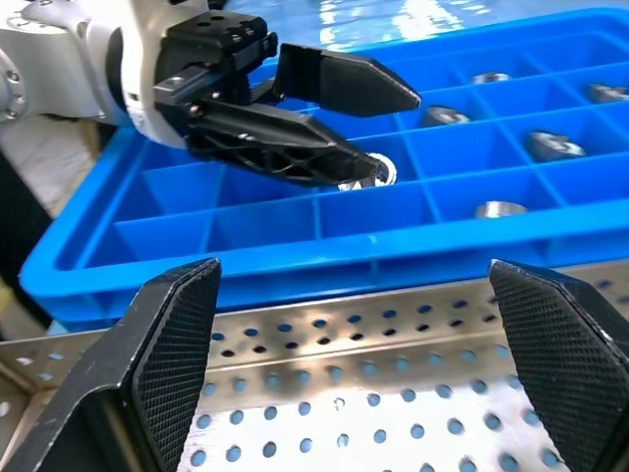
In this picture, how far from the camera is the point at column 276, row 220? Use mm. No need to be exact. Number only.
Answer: 205
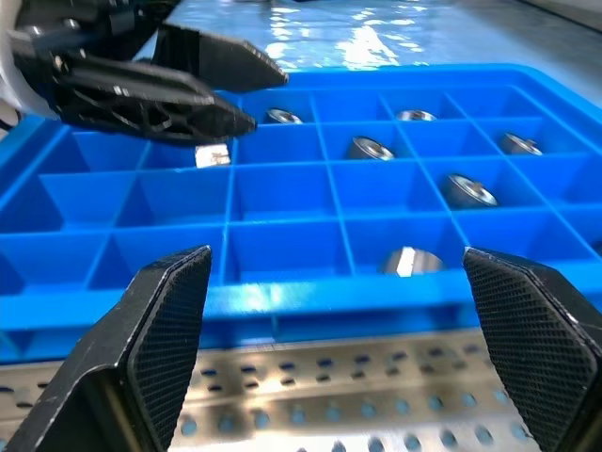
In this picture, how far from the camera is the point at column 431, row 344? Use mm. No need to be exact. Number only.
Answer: 135
